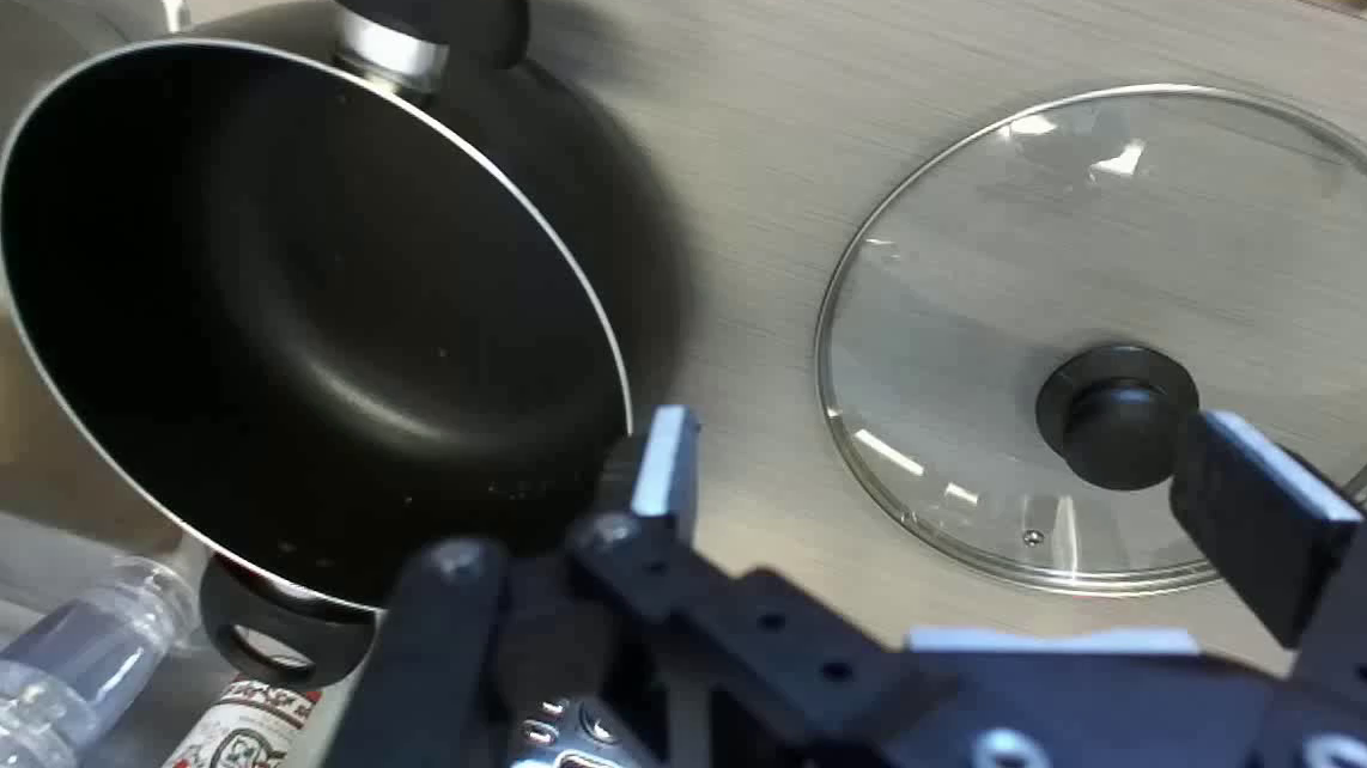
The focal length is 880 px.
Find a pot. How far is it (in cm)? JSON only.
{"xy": [338, 249], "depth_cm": 41.2}
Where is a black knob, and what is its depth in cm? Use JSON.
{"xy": [1119, 392], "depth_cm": 32.2}
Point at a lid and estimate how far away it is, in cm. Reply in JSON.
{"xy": [1156, 255], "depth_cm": 34.6}
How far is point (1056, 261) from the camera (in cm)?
35.5
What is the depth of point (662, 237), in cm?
38.3
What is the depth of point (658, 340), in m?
0.411
